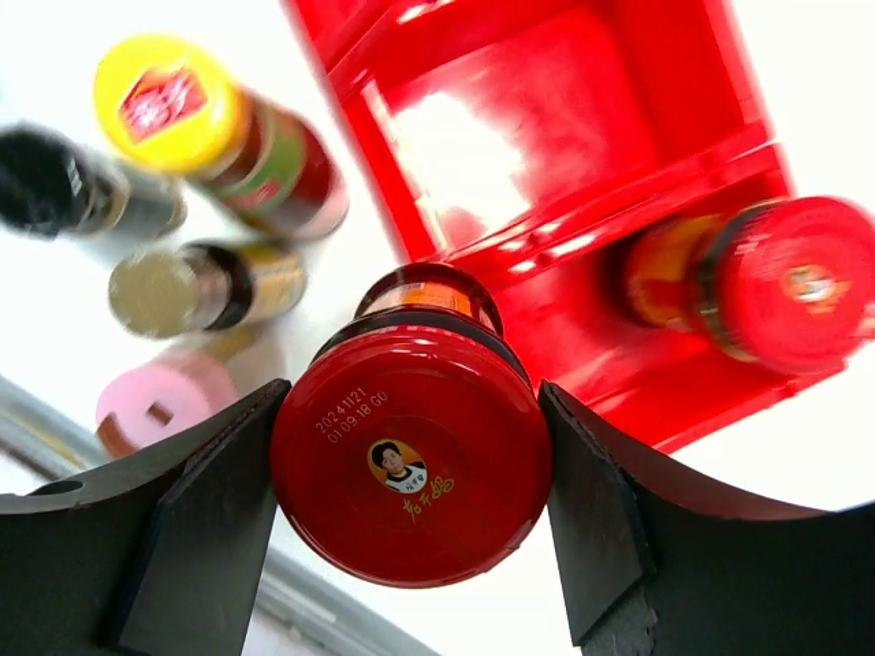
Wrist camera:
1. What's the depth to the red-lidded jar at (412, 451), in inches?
about 4.7 inches
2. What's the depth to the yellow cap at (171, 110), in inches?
about 4.8 inches
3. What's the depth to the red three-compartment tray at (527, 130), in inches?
about 12.2 inches
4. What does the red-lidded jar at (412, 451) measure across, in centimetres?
about 6.2 centimetres
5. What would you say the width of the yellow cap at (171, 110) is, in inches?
about 1.2 inches
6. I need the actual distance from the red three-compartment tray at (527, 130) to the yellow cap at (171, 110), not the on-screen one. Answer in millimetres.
about 229 millimetres
